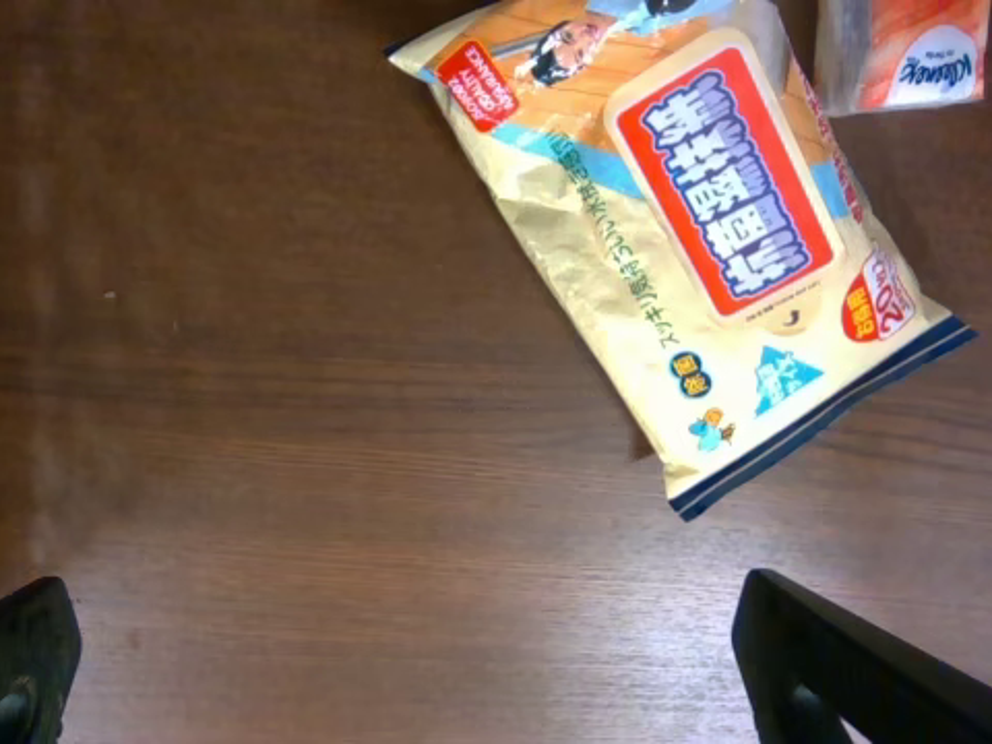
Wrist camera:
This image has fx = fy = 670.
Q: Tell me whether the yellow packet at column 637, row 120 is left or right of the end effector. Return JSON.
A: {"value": "right"}
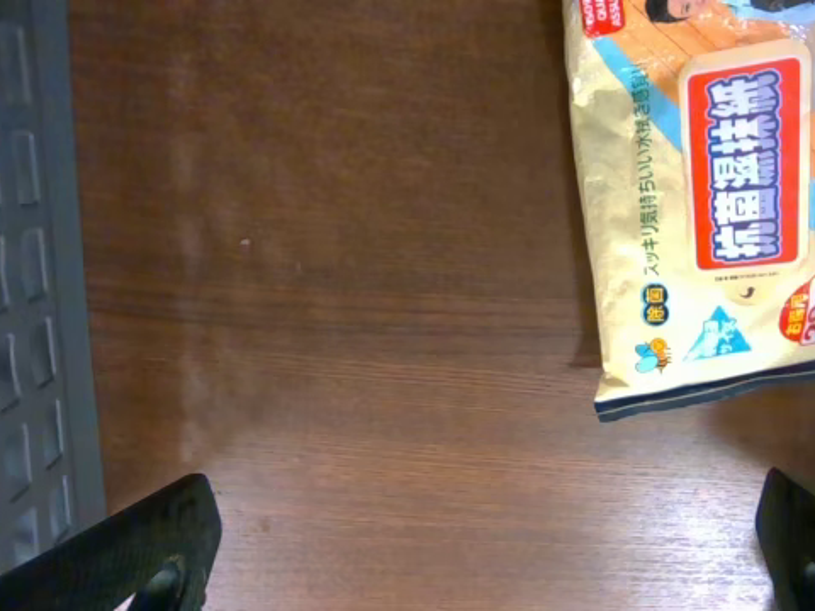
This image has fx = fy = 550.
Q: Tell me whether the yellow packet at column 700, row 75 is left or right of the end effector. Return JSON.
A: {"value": "right"}
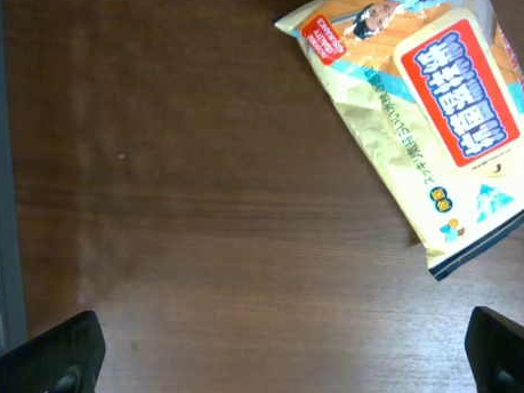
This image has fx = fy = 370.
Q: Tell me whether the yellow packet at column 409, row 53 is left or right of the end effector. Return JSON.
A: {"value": "right"}
